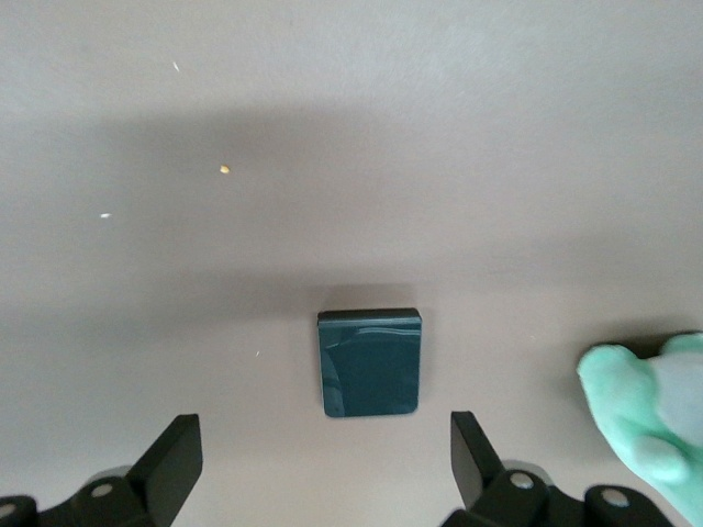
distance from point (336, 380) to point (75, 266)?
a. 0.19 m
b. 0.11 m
a. 0.19 m
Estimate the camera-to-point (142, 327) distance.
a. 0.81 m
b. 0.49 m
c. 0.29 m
c. 0.29 m
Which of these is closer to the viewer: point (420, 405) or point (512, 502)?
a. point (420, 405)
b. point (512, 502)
b. point (512, 502)
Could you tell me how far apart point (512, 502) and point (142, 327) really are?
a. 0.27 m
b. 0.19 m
a. 0.27 m
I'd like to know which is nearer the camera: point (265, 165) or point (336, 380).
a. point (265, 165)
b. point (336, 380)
a. point (265, 165)
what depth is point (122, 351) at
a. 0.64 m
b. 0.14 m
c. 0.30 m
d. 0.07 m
c. 0.30 m
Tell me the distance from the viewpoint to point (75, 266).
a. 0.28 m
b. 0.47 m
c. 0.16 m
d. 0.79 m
a. 0.28 m
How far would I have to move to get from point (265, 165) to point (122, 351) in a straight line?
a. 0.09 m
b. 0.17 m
b. 0.17 m
